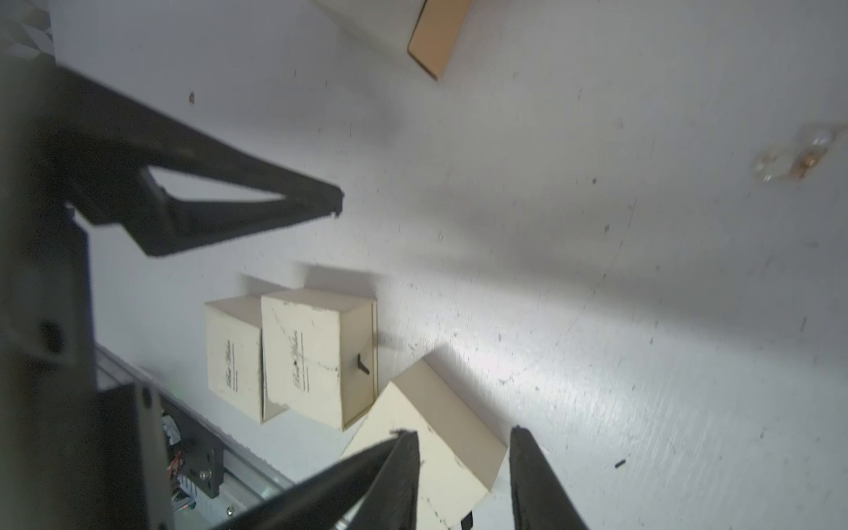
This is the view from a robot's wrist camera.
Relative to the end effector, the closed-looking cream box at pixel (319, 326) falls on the left.
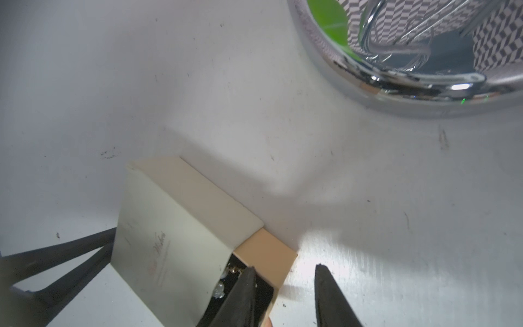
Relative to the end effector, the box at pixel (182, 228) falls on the left.
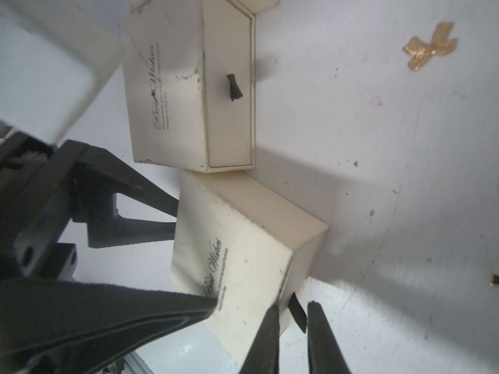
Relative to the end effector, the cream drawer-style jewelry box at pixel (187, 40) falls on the left.
